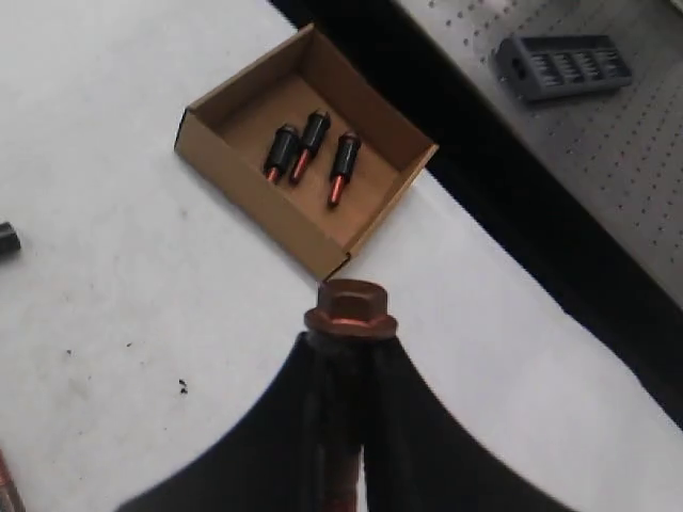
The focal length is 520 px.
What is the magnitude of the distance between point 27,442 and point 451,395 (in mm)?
277

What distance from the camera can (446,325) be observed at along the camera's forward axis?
1.385 ft

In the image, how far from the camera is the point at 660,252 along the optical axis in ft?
1.673

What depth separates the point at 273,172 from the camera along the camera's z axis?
15.08 inches

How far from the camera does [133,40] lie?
38.4cm

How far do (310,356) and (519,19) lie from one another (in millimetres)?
544

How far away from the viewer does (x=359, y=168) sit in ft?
1.436

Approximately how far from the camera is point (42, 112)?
0.335 m

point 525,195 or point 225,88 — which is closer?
point 225,88

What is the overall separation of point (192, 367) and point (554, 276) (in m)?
0.370

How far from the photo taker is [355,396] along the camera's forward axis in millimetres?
100

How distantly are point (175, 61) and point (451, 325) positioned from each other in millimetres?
297

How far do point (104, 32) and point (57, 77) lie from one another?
0.052 m

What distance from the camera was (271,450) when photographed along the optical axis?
0.068 meters

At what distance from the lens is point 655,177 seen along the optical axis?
1.837ft

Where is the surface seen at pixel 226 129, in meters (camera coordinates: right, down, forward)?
(-0.090, -0.077, 0.388)

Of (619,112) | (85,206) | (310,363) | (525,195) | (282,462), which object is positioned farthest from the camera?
(619,112)

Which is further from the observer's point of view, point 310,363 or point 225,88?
point 225,88

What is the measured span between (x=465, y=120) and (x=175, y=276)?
0.989ft

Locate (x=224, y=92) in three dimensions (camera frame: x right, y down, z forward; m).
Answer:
(-0.083, -0.095, 0.352)

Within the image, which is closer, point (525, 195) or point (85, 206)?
point (85, 206)

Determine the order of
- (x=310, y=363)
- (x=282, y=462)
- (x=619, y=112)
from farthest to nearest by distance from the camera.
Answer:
(x=619, y=112), (x=310, y=363), (x=282, y=462)

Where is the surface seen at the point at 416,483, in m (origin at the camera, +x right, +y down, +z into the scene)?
(0.008, 0.030, 0.063)
